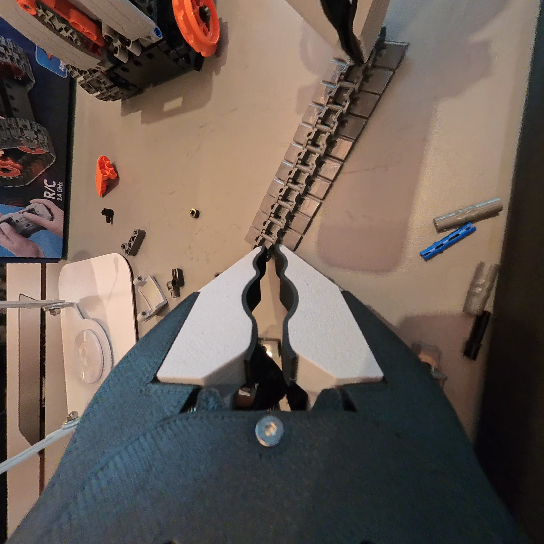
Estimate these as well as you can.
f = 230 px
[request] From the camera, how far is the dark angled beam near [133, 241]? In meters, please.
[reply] 0.224 meters from the camera.
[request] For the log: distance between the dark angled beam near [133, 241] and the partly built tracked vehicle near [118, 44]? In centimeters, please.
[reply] Estimated: 15.2 centimeters.
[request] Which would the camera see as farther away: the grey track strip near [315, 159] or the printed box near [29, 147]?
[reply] The printed box is deeper.
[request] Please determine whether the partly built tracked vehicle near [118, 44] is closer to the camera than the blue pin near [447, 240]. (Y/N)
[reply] N
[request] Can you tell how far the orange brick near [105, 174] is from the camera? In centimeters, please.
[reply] It's 23.9 centimeters away.
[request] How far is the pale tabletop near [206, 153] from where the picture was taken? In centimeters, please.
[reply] About 18.6 centimeters.
